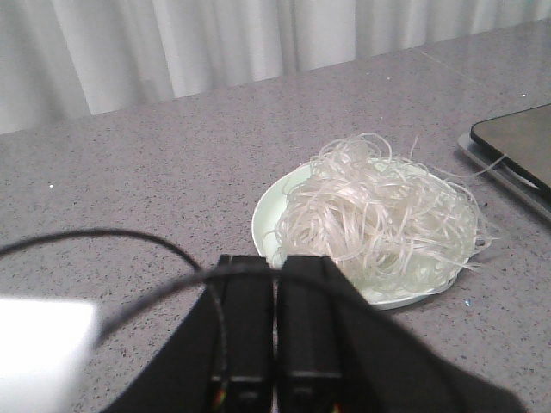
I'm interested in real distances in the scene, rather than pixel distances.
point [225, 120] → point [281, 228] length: 289 mm
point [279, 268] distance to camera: 329 mm
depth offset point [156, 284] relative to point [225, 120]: -222 mm
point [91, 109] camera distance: 628 mm
